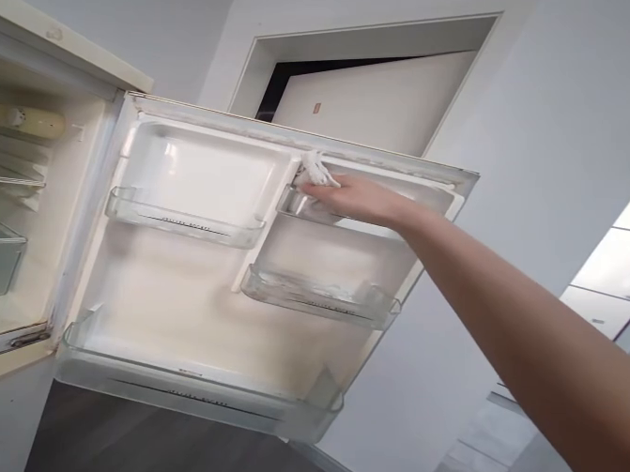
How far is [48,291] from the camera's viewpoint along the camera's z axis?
41.9 cm

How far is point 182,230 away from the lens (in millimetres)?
322

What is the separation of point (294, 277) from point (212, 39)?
149.9cm

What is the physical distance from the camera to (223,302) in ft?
1.473

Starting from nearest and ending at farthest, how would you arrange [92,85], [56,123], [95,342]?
[92,85] < [56,123] < [95,342]

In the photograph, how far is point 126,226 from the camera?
0.384 meters

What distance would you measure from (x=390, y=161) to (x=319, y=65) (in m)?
1.427

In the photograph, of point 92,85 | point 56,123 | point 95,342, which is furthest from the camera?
point 95,342

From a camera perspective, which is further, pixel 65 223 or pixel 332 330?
pixel 332 330

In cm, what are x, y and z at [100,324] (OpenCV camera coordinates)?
(-35.0, 20.5, 42.0)

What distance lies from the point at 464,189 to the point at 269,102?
1353 millimetres

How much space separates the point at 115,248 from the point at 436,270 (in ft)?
1.341

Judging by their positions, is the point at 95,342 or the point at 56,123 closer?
the point at 56,123

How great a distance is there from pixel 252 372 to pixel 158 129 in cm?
52.4

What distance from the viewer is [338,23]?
44.06 inches

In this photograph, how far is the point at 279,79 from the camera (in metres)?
1.426

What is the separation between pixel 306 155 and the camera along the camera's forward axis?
0.333 metres

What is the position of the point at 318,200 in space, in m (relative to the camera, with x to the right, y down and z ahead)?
(0.002, -0.052, 0.339)

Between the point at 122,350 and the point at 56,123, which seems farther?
the point at 122,350

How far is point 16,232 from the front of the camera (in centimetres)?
42.2

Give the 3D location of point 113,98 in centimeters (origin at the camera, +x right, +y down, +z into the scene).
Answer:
(-28.7, -27.1, 34.5)

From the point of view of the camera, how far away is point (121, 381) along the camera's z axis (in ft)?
1.194

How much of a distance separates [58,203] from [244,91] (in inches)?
46.52
